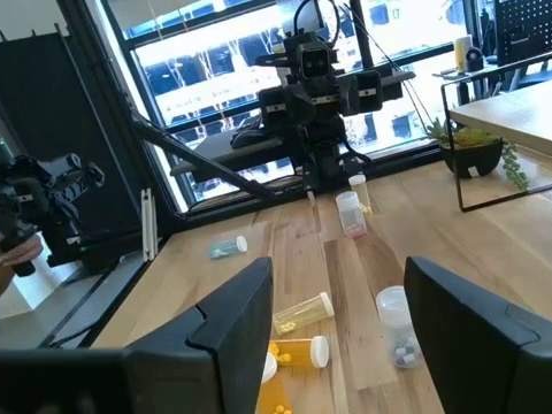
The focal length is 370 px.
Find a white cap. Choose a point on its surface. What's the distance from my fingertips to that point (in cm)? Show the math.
Where the fingertips would meet: at (346, 271), depth ≈ 10.9 cm
White cap: at (319, 343), depth ≈ 32.8 cm
Ahead = object depth - fingertip depth = 32.8 - 10.9 = 21.9 cm
Right of the fingertips ≈ -0.3 cm
Down from the fingertips ≈ 10.1 cm
Total distance = sqrt(ahead^2 + right^2 + down^2) = sqrt(21.9^2 + (-0.3)^2 + 10.1^2) = 24.1 cm
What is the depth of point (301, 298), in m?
0.436
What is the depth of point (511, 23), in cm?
199.4
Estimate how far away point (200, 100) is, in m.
3.155
